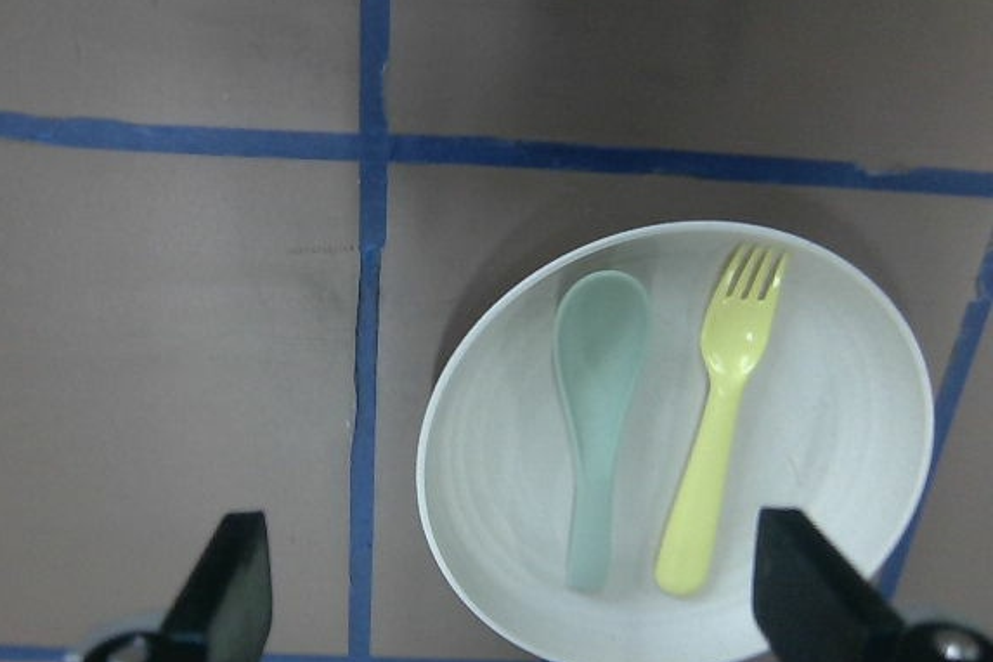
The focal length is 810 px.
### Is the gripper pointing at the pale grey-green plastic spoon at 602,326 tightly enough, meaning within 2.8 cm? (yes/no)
No

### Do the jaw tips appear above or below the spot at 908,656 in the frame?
Above

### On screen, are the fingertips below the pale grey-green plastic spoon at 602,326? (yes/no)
Yes

